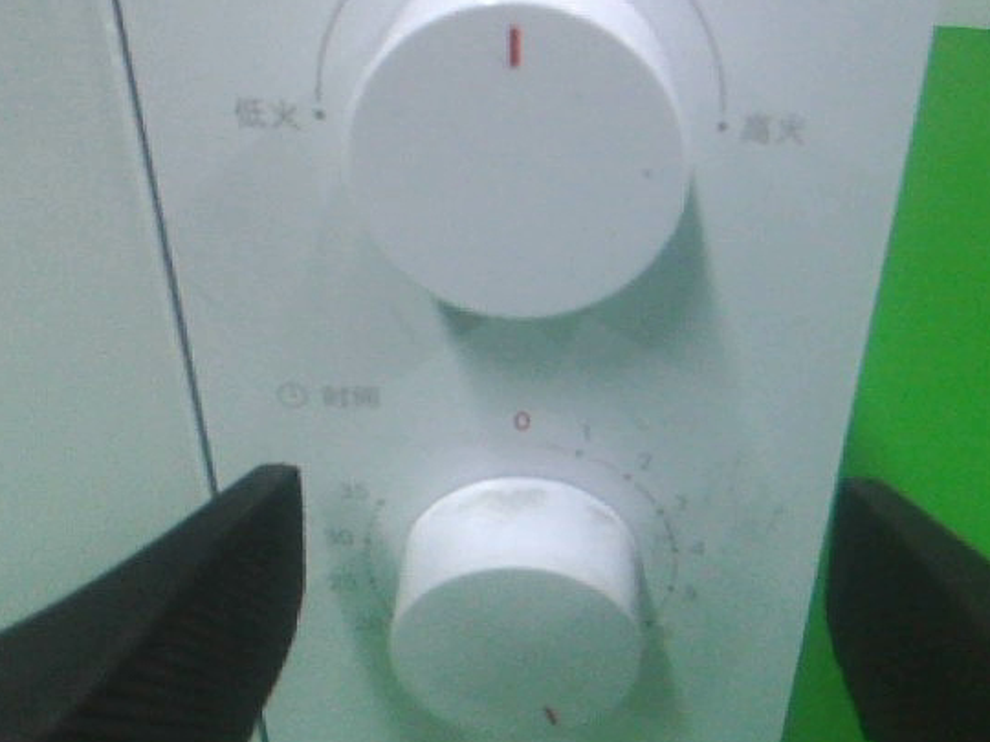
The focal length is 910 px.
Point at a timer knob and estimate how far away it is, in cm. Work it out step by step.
Position in the image: (519, 598)
Opposite edges: (517, 479), (517, 722)
Apparent size = 722 - 479 = 243 px
Real size ≈ 3.6 cm
Distance = focal length × real size / apparent size = 910 × 3.6 / 243 = 13.5 cm
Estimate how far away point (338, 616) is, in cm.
14.6
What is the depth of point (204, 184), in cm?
11.2
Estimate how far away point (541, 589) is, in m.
0.123
